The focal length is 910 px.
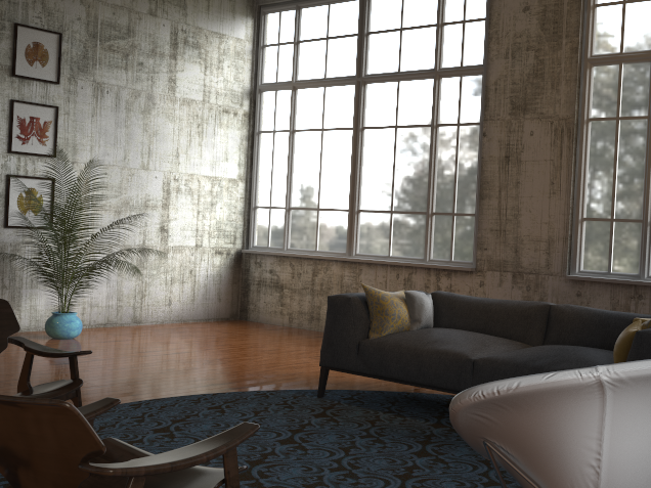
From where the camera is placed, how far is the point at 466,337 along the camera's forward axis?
6.61m

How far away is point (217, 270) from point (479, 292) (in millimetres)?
3945

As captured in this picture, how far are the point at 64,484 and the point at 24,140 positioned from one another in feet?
25.9

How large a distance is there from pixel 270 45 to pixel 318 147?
1.73 m

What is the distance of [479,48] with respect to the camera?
10.2 metres

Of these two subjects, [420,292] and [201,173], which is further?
[201,173]

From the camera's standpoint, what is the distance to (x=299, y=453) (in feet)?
17.6

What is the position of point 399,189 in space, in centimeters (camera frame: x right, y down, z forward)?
(90, -66, 1094)

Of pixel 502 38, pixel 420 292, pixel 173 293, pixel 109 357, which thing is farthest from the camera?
pixel 173 293

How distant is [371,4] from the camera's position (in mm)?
11308

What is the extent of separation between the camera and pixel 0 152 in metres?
10.1

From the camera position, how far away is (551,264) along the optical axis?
944 cm

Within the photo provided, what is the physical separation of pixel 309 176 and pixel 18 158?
358 centimetres

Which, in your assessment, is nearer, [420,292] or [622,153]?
[420,292]

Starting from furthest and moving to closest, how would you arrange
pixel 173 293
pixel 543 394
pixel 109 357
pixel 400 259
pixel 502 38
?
1. pixel 173 293
2. pixel 400 259
3. pixel 502 38
4. pixel 109 357
5. pixel 543 394

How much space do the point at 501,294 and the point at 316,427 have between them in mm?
4310

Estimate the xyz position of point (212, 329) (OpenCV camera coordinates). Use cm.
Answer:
(-139, 106, 1136)

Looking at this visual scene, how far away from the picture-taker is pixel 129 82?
1123 centimetres

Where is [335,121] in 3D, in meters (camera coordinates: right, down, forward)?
(0.13, -1.58, 11.67)

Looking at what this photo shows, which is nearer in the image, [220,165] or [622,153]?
[622,153]

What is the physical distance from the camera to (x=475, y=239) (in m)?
10.1

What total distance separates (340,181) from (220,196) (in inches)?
70.2

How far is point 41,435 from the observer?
287 cm
